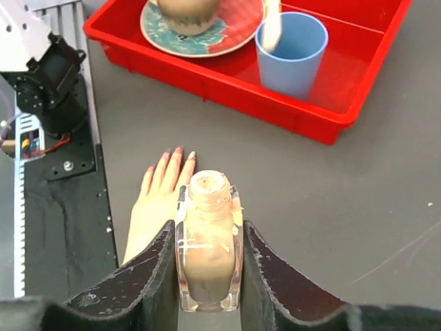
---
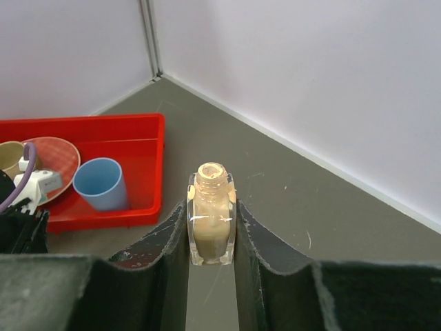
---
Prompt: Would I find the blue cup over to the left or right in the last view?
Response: Left

